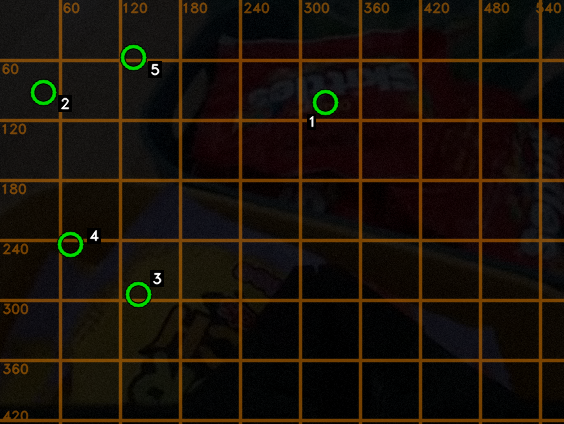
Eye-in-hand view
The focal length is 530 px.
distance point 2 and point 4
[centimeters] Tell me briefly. Around 14.1 cm, point to point.
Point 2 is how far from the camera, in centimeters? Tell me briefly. Approximately 24.8 cm.
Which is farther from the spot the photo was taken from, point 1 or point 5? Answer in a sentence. The farther one is point 5.
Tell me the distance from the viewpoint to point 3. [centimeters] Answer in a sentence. I'd estimate 10.5 cm.
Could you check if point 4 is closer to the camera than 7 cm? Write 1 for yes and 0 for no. 0
